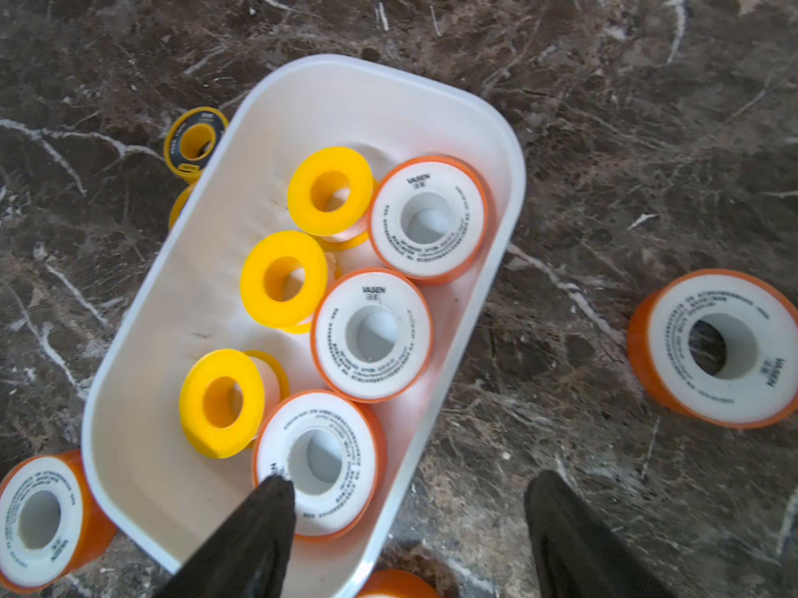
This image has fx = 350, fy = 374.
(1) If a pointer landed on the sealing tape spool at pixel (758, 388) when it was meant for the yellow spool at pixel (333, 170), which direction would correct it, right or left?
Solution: Left.
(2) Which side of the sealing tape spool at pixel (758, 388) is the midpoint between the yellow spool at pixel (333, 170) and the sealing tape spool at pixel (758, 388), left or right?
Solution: Left.
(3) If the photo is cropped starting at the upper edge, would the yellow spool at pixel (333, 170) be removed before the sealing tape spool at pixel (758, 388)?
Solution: Yes.
